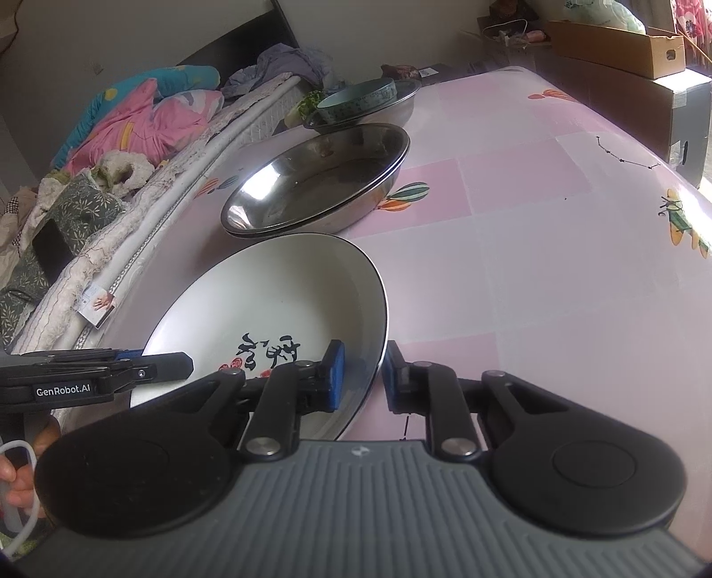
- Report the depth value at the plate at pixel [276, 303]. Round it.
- 21 cm
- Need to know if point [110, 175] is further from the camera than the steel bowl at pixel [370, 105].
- yes
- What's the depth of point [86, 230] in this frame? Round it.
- 49 cm
